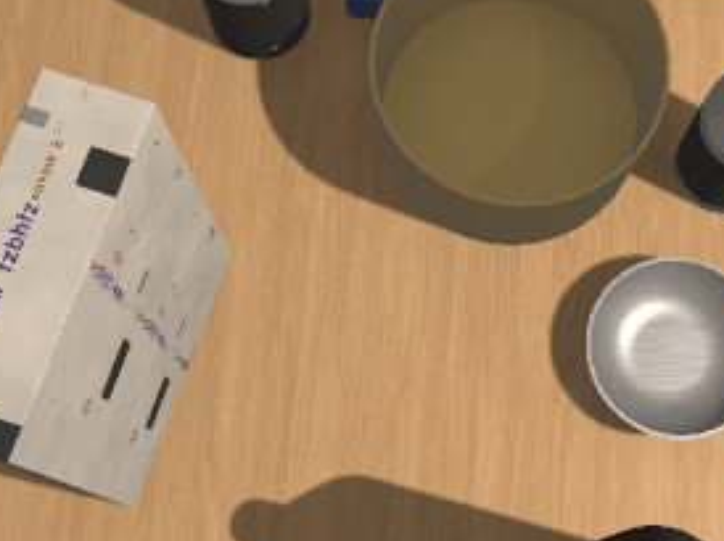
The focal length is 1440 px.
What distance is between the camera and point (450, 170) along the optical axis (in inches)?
40.96

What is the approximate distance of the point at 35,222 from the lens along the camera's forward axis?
0.716 metres

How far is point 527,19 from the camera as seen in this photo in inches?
41.93

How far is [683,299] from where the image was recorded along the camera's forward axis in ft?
3.312
